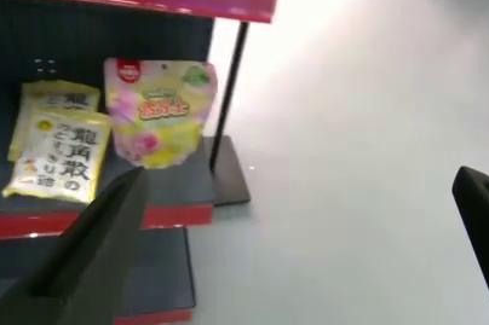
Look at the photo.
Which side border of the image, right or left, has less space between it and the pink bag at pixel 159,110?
left
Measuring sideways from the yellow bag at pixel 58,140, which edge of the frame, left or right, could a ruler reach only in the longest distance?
right
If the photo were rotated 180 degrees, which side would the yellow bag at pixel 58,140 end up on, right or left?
right
